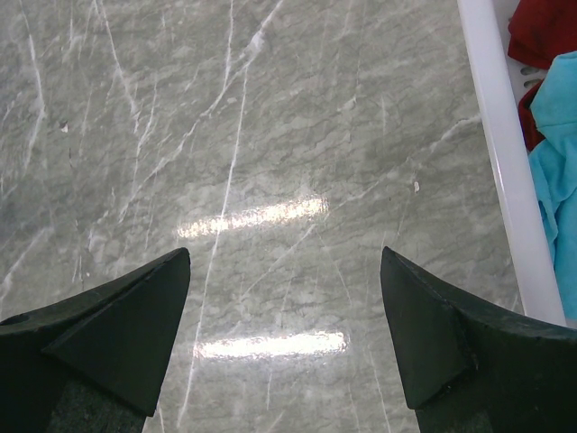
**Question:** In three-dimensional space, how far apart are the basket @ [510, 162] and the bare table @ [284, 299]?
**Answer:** 7.7 in

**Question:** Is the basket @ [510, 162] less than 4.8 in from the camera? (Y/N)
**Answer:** N

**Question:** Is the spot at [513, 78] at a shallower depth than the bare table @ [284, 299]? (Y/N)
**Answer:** Y

